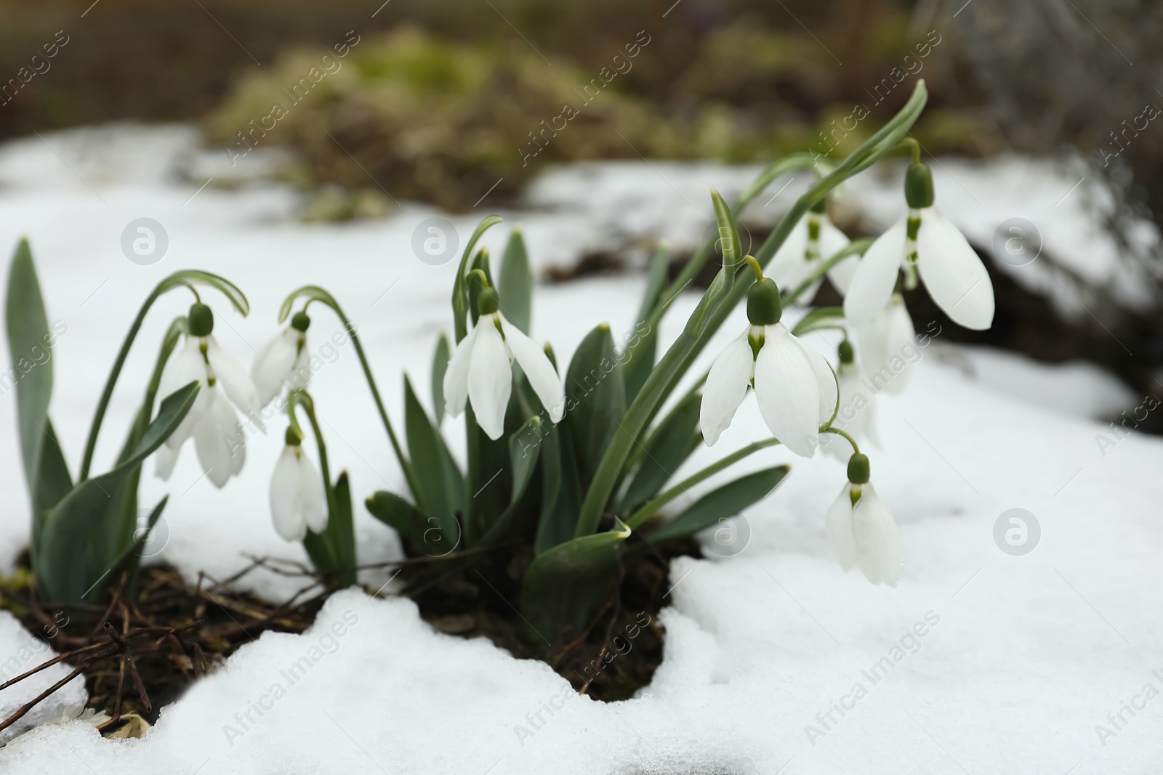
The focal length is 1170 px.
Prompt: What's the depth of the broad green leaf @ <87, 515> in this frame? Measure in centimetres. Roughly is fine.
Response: Approximately 21cm

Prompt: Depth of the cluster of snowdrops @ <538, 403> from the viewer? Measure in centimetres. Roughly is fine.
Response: Approximately 22cm

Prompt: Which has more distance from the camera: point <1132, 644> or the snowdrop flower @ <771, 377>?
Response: Point <1132, 644>

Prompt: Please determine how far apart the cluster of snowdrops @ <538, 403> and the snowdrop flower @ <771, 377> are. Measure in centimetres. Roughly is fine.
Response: Approximately 6cm

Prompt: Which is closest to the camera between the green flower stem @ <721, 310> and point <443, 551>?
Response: The green flower stem @ <721, 310>

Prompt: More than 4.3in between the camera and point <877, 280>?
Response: Yes

